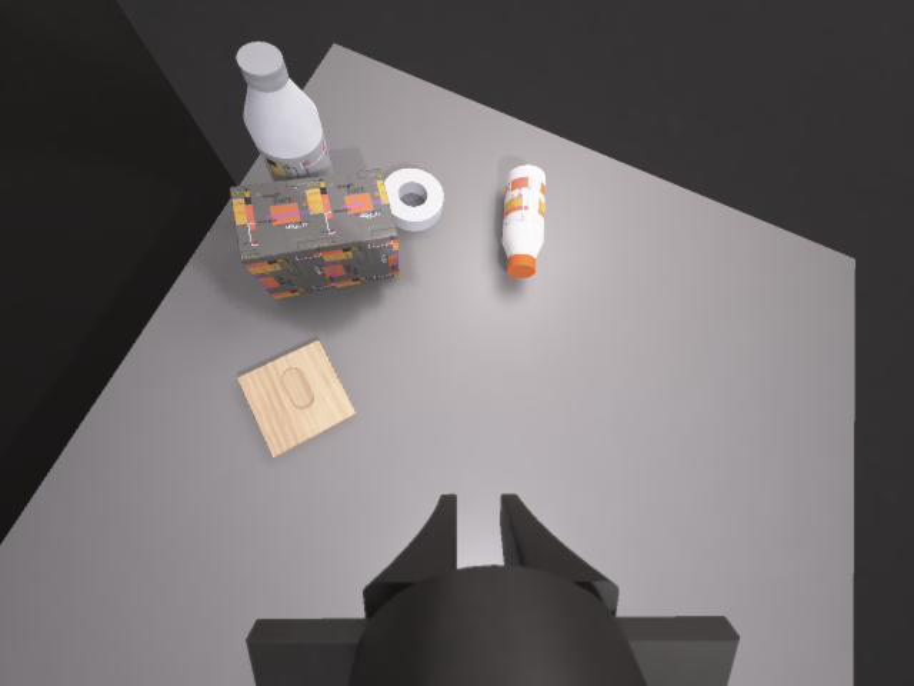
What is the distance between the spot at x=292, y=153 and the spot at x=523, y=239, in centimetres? 22.3
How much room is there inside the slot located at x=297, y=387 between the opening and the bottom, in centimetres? 0.5
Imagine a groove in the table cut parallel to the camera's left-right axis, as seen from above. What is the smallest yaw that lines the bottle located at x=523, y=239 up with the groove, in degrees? 84
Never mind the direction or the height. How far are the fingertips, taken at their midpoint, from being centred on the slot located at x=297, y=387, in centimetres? 15.0
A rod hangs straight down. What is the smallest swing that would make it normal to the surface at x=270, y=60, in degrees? 0
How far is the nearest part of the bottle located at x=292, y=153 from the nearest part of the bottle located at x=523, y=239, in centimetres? 18.1
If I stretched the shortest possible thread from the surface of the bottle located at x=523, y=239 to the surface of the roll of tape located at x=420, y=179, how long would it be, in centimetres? 6.9
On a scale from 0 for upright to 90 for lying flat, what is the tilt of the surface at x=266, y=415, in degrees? 90
